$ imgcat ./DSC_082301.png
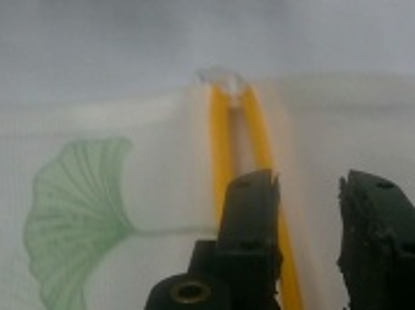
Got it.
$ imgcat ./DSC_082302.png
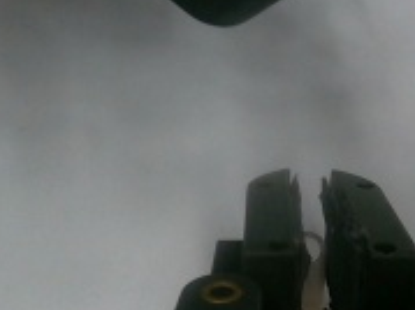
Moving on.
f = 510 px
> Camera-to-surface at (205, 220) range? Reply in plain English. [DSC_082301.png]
Along the camera's viewing axis, the surface at (205, 220) is 15.5 centimeters out.
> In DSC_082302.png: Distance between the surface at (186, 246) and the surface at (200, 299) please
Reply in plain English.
The distance separating the surface at (186, 246) and the surface at (200, 299) is roughly 5.6 centimeters.
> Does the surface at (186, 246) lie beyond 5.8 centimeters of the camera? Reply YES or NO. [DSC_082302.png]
YES
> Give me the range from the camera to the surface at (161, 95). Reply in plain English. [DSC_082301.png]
From where the picture was taken, the surface at (161, 95) is about 17.5 centimeters away.
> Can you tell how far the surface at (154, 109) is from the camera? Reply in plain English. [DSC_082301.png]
The distance between the camera and the surface at (154, 109) comes out to 17.2 centimeters.
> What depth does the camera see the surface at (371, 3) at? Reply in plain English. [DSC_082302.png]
Measured from the camera, the surface at (371, 3) is 15.0 centimeters away.
